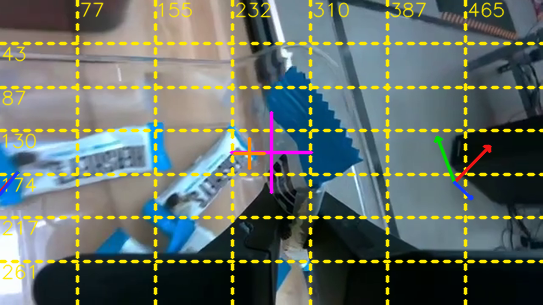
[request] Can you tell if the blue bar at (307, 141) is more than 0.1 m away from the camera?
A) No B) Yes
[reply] A) No
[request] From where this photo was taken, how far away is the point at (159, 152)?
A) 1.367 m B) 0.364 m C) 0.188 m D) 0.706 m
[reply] C) 0.188 m
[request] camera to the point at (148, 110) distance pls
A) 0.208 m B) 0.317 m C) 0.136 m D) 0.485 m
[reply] A) 0.208 m
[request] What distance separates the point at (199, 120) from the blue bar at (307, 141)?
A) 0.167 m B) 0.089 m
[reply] A) 0.167 m
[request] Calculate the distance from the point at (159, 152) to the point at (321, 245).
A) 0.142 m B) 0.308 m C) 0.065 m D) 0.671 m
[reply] A) 0.142 m
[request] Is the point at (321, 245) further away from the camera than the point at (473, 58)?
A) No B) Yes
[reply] A) No
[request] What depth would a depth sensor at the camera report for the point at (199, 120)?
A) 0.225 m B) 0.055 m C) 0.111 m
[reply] A) 0.225 m
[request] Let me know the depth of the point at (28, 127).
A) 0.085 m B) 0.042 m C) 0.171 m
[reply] C) 0.171 m
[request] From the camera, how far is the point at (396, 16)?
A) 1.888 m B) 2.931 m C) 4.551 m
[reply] A) 1.888 m
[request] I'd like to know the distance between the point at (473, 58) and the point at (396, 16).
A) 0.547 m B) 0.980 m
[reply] B) 0.980 m
